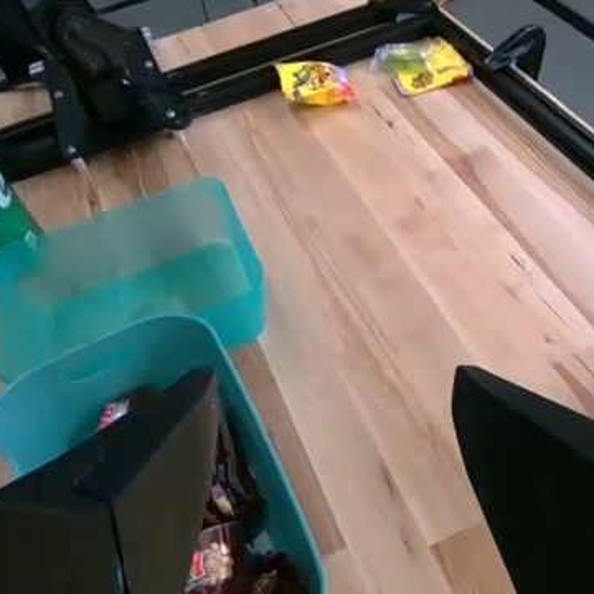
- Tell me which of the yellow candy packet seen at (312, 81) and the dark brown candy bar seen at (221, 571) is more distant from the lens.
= yellow candy packet
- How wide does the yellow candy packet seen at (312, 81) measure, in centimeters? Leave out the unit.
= 7
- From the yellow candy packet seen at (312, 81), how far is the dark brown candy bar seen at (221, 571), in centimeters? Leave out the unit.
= 47
